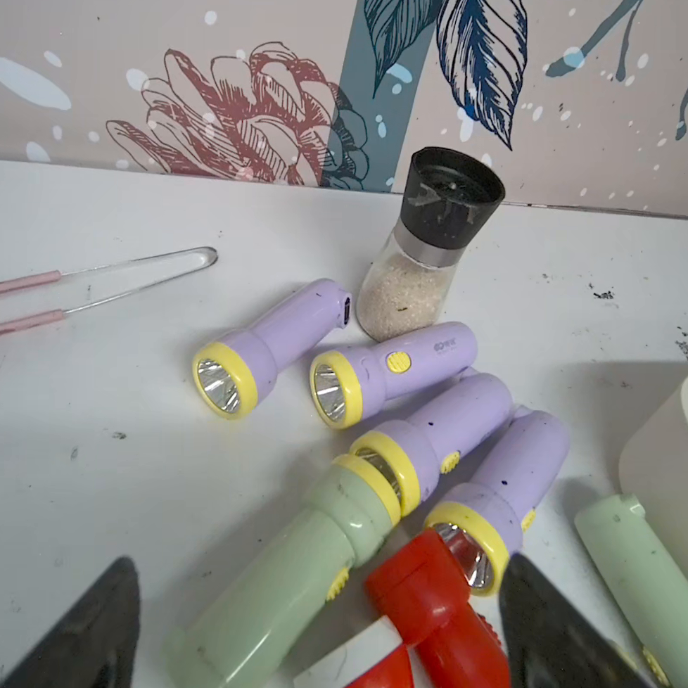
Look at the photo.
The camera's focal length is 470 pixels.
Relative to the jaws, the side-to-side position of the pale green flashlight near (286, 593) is 1.3 centimeters to the left.
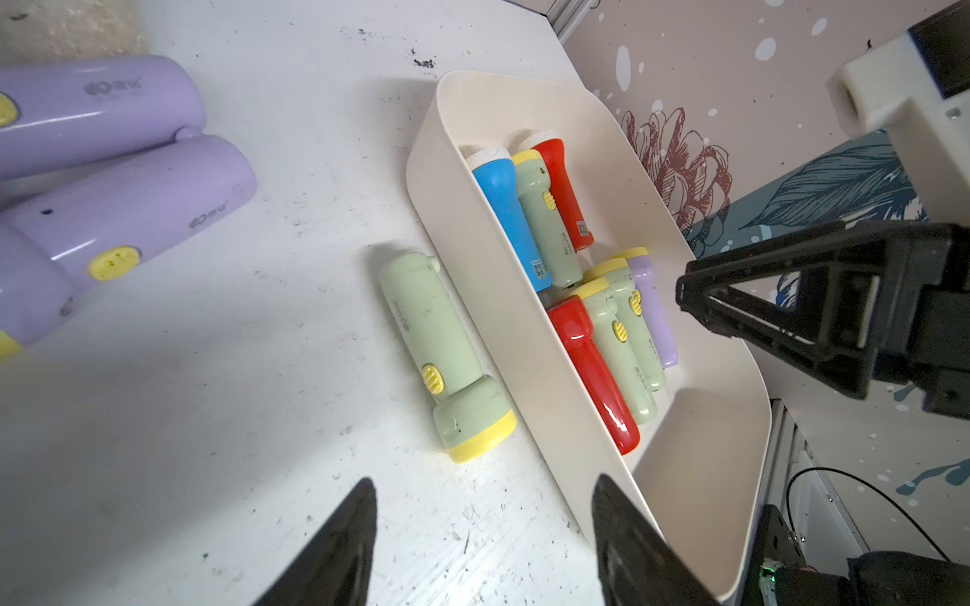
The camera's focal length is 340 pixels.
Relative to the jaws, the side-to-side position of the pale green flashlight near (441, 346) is 2.4 centimeters to the left.
